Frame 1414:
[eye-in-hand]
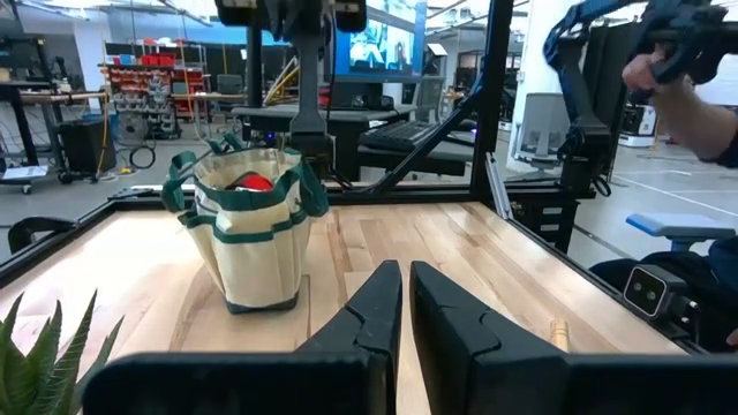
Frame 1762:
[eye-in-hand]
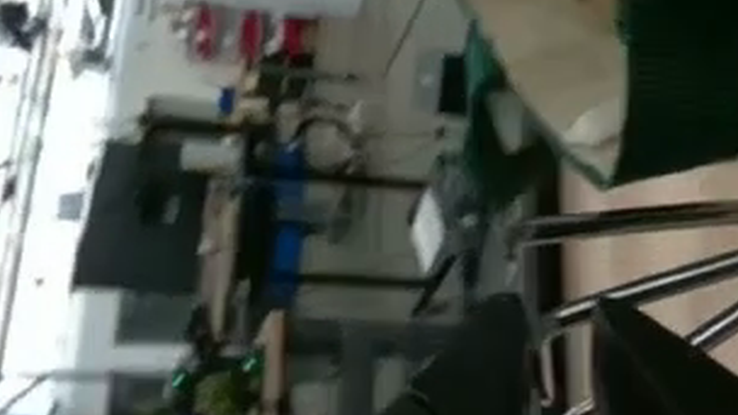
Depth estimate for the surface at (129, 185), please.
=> 304.2 cm, roughly.
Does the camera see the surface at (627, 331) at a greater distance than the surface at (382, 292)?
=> No.
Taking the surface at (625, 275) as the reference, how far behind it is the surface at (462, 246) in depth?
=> Estimated 259.6 cm.
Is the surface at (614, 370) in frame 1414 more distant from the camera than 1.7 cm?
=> Yes.
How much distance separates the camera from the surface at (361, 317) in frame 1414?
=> Its depth is about 7.0 cm.
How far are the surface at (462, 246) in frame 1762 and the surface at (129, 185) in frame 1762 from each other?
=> Around 124.5 cm, point to point.
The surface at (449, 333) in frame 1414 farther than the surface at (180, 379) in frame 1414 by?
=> About 3.4 cm further away.
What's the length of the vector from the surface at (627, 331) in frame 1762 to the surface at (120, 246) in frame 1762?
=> ~302.6 cm
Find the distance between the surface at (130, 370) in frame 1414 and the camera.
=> Its depth is about 3.5 cm.
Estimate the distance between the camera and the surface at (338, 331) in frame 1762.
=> It's 299.2 cm away.
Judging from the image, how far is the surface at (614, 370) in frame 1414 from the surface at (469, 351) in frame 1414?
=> Looks like 2.7 cm.
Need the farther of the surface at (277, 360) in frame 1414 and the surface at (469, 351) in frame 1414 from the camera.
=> My answer is the surface at (469, 351) in frame 1414.
